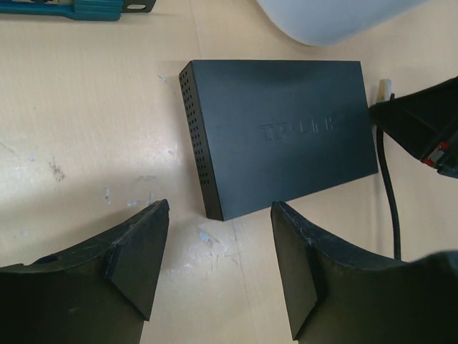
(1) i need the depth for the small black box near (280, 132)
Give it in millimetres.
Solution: 194
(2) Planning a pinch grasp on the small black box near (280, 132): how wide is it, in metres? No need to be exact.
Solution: 0.10
